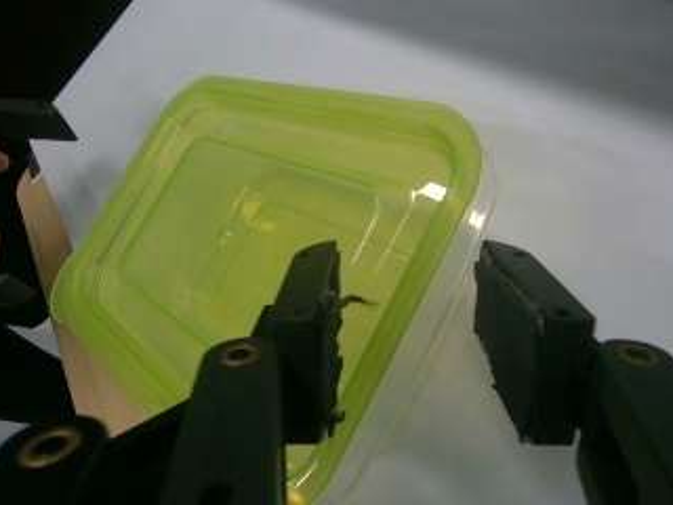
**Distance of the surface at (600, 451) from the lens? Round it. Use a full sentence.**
The camera sees the surface at (600, 451) at a depth of 7 centimetres.

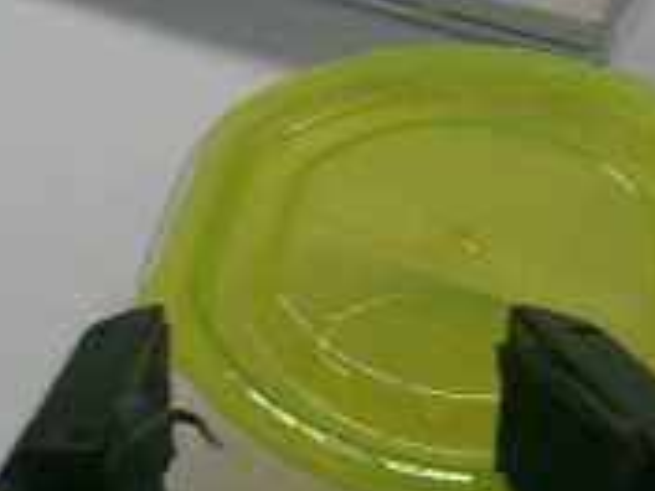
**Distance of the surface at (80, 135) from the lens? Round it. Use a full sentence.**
The camera sees the surface at (80, 135) at a depth of 26 centimetres.

